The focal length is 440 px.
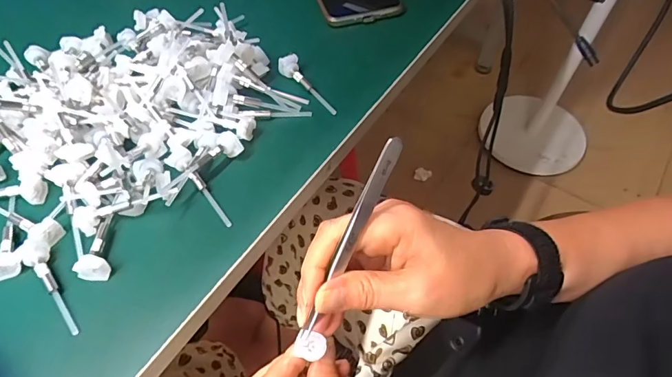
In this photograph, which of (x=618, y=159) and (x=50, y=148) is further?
(x=618, y=159)

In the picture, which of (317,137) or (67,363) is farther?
(317,137)

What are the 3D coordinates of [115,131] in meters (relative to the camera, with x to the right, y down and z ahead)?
(-0.161, -0.042, 0.321)

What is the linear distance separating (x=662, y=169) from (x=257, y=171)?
1.376 m

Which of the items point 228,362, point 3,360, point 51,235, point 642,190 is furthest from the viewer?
point 642,190

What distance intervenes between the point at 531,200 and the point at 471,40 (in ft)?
1.574

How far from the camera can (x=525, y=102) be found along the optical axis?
4.081 ft

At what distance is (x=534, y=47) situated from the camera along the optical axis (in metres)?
1.410

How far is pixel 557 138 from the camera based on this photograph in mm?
1186

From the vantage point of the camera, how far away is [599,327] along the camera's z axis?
25.6 cm

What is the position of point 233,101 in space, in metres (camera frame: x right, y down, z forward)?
(-0.078, -0.067, 0.336)

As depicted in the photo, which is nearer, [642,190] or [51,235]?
[51,235]

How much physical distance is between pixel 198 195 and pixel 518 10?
4.021 feet

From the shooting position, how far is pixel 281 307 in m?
0.709

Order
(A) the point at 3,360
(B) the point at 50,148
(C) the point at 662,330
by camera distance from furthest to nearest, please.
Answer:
(B) the point at 50,148
(A) the point at 3,360
(C) the point at 662,330

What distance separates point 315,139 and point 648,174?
4.026 ft

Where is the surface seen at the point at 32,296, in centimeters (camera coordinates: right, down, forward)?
(-18.4, 6.6, 26.6)

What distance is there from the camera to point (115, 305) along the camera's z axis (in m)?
0.264

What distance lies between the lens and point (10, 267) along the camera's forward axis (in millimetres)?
269

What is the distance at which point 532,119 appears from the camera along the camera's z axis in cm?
123.6

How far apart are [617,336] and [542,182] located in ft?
3.340

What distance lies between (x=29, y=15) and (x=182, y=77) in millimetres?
237

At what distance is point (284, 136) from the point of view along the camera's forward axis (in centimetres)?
34.5
